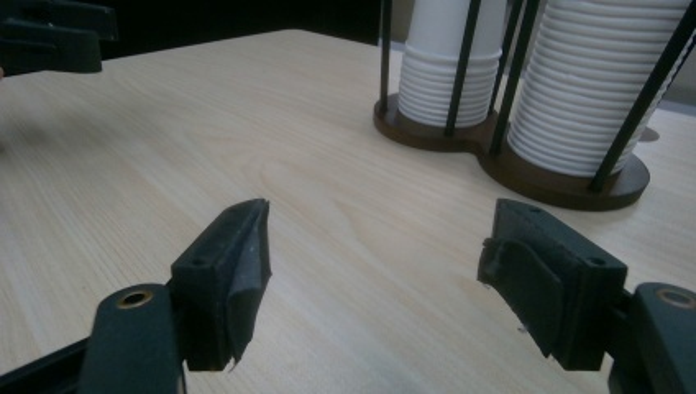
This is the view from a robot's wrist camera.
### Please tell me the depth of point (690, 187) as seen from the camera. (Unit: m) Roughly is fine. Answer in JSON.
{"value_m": 0.24}

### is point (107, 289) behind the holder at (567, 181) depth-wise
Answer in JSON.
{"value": false}

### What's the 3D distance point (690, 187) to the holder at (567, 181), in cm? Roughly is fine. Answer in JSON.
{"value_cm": 10}

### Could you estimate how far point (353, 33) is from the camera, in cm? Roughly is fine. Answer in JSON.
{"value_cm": 141}

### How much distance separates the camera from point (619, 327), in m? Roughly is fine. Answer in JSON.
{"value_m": 0.06}

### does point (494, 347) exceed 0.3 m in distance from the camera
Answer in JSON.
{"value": false}

